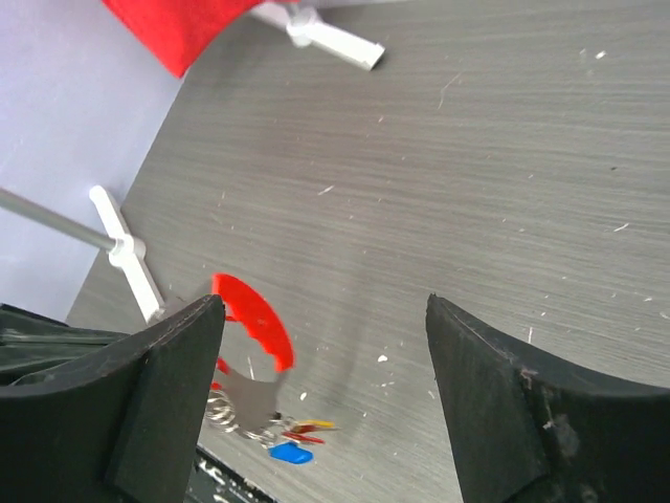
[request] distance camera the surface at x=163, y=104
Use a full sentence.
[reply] The camera's distance to the surface at x=163, y=104 comes out to 85.0 centimeters.
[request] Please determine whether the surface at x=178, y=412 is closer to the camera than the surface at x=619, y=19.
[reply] yes
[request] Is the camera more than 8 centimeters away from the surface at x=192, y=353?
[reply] yes
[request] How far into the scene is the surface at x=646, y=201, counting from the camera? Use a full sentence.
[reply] The picture puts the surface at x=646, y=201 at a depth of 39.1 centimeters.
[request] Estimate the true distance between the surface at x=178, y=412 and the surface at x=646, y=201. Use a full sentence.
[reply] The 3D distance between the surface at x=178, y=412 and the surface at x=646, y=201 comes to 45.6 centimeters.
